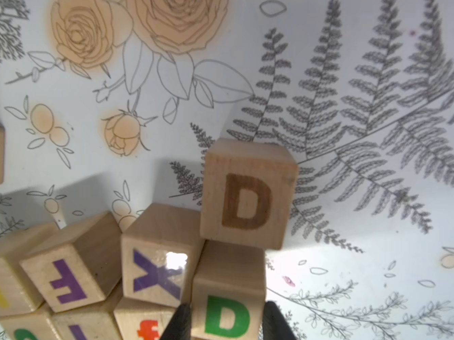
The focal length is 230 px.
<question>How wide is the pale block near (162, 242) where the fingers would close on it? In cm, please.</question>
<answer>3.0</answer>
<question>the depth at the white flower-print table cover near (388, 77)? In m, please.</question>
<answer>0.085</answer>
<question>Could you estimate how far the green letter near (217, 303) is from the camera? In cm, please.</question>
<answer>9.1</answer>
